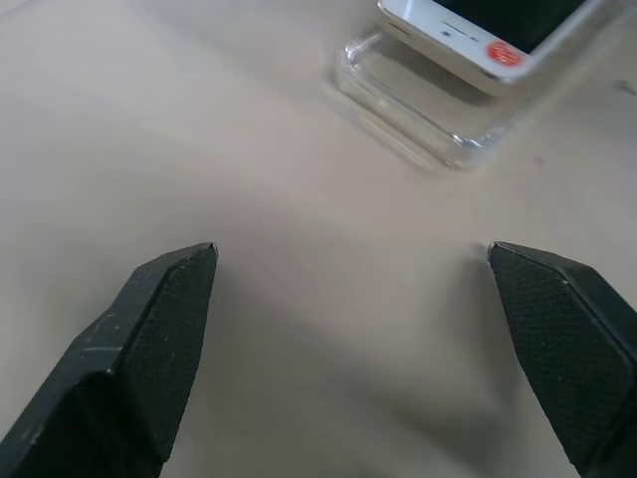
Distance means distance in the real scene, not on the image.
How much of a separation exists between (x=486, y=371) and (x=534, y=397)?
11 millimetres

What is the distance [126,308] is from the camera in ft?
0.21

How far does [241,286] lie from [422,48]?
0.09 metres

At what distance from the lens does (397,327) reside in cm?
9.6

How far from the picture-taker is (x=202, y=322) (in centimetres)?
8.6

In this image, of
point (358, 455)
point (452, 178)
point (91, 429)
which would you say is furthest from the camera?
point (452, 178)

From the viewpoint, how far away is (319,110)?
0.419 ft

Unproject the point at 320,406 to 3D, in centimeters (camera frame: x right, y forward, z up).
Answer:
(0.0, 8.7, -3.7)

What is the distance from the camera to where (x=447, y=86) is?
0.13 m

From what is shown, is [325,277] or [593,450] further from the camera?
[325,277]

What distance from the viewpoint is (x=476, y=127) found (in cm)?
11.8

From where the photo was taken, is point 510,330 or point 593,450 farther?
point 510,330

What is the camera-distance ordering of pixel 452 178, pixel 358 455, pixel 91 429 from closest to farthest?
1. pixel 91 429
2. pixel 358 455
3. pixel 452 178

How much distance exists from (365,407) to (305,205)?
55 mm

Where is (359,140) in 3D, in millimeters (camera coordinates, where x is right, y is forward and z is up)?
(13, 122, 31)

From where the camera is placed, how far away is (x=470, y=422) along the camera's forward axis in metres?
0.09

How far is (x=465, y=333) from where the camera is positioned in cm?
9.5

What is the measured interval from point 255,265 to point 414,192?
5.0cm

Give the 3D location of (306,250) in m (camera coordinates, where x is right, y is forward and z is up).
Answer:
(-0.003, 0.106, -0.003)

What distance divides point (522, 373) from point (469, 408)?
0.02m

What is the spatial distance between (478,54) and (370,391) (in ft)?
0.32

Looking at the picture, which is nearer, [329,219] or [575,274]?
[575,274]

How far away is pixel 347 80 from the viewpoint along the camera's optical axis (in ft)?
0.42
